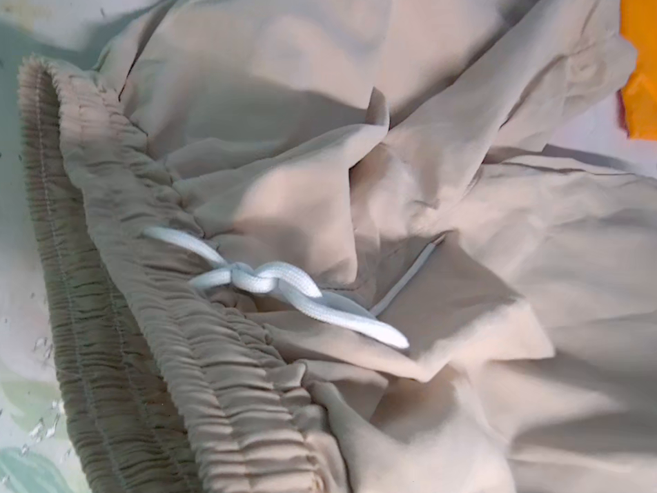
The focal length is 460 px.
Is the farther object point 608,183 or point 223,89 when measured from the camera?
point 608,183

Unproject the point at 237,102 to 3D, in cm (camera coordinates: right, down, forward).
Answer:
(-5.5, -7.4, 28.0)

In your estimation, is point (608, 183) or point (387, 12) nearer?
point (387, 12)

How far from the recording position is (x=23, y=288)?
225 millimetres

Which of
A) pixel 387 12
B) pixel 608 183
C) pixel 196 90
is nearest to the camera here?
pixel 196 90

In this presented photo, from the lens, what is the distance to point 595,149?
51.2cm

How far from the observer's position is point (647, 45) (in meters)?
0.518

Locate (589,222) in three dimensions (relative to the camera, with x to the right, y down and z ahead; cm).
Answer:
(21.3, -1.2, 43.8)

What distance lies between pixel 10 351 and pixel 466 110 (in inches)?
12.40

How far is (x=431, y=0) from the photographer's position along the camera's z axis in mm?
384

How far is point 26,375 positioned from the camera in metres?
0.219

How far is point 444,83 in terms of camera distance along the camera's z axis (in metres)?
0.383

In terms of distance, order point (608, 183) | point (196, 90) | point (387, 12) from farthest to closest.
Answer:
point (608, 183) → point (387, 12) → point (196, 90)

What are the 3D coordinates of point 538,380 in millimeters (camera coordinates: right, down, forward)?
(141, 89, 332)

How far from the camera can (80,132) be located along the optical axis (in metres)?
0.184

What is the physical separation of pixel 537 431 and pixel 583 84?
0.277 metres

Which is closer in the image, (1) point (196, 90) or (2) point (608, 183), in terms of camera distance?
(1) point (196, 90)

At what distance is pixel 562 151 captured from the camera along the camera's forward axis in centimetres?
47.8

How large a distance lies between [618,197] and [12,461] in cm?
49.3

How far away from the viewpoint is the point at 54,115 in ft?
0.650

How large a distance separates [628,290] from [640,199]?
83mm

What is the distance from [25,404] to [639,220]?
48.1cm

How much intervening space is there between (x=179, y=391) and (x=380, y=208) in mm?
216
